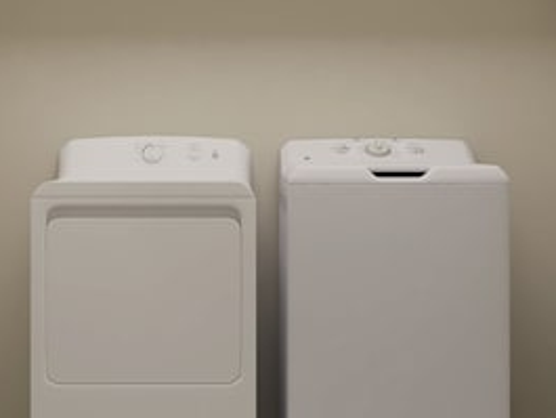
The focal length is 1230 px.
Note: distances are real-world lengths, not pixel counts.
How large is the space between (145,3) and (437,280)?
1.33 m

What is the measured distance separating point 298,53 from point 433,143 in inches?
20.6

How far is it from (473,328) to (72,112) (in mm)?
1463

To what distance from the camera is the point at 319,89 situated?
3986 millimetres

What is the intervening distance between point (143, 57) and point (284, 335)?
104 centimetres

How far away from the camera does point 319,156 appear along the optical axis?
3826mm

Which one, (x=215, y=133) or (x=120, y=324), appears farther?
(x=215, y=133)

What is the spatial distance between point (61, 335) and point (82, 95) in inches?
36.6

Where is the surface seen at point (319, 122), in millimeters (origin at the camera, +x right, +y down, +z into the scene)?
(136, -280, 3992)

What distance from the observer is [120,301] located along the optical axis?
336 centimetres

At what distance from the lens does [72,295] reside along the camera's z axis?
3352mm

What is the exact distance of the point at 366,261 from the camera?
11.2 feet

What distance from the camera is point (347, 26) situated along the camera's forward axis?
3971mm

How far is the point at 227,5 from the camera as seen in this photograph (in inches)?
155

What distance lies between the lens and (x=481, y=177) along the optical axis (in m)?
3.39

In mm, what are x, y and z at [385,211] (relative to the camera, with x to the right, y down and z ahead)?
(294, 5, 3388)

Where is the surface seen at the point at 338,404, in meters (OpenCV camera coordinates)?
(0.17, 0.54, 3.43)

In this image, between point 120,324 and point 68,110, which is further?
point 68,110

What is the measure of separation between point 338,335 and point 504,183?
62 cm

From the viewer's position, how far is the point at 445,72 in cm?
399
